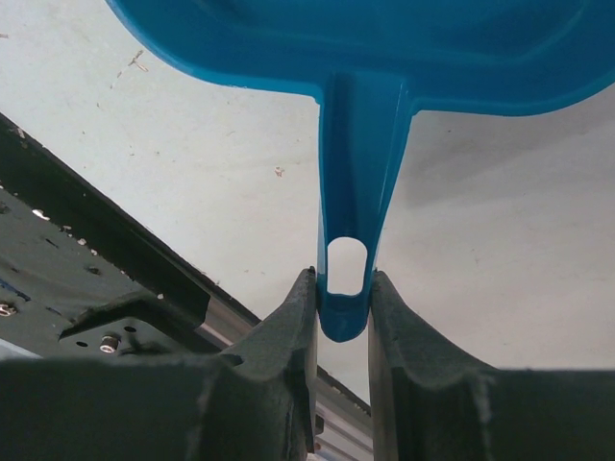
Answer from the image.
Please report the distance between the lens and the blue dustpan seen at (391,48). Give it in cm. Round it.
11 cm
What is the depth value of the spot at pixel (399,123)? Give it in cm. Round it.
10 cm
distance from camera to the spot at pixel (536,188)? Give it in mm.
152 mm
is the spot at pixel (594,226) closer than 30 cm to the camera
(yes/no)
Yes
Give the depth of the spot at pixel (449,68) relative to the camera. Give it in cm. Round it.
10 cm
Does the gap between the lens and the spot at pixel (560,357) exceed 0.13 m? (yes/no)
Yes
